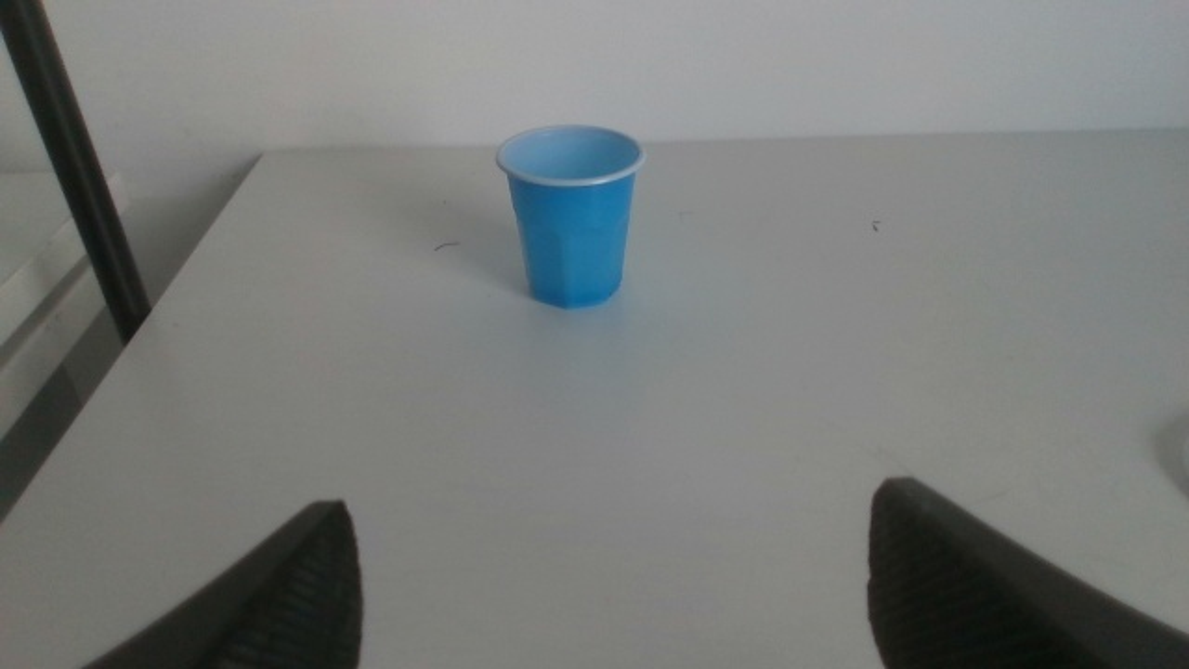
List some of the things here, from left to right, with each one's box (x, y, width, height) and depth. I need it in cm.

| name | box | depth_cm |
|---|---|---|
| black metal pole | [0, 0, 150, 342] | 36.7 |
| blue paper cup | [496, 126, 149, 182] | 39.1 |

